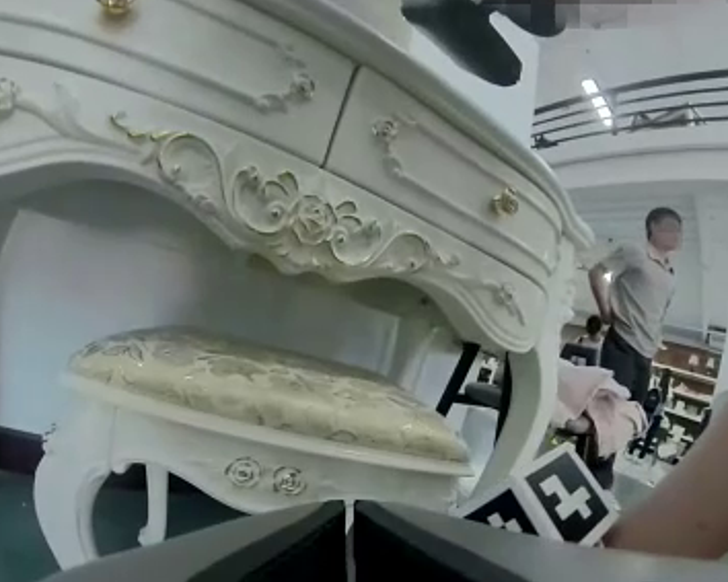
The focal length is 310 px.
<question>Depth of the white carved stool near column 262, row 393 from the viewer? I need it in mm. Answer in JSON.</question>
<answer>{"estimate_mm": 217}</answer>
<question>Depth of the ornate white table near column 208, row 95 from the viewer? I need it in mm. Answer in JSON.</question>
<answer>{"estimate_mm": 212}</answer>
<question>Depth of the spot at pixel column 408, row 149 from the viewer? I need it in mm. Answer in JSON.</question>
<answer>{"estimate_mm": 309}</answer>
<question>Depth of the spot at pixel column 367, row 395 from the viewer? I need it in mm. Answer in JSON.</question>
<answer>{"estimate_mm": 277}</answer>
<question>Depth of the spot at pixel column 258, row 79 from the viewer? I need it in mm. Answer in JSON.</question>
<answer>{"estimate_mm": 233}</answer>
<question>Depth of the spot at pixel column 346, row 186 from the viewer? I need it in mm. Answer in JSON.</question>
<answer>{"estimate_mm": 276}</answer>
